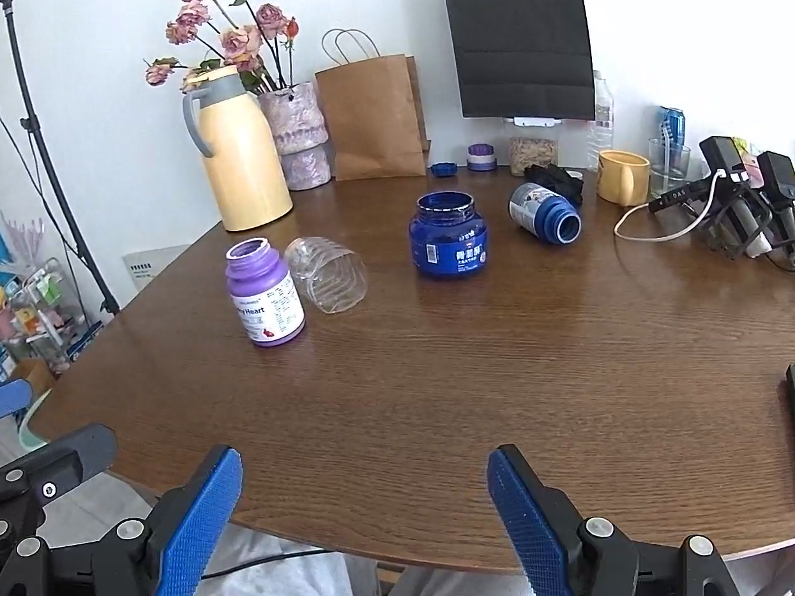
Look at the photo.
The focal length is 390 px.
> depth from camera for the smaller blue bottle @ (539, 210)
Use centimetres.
42.9 centimetres.
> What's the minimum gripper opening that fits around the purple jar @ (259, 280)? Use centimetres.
I'd say 6.1 centimetres.
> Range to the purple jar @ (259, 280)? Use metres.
Its depth is about 0.348 metres.
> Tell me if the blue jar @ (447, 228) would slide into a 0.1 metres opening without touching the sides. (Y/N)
Y
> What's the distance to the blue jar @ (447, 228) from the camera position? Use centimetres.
I'd estimate 39.1 centimetres.
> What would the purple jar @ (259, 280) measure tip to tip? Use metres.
My estimate is 0.107 metres.
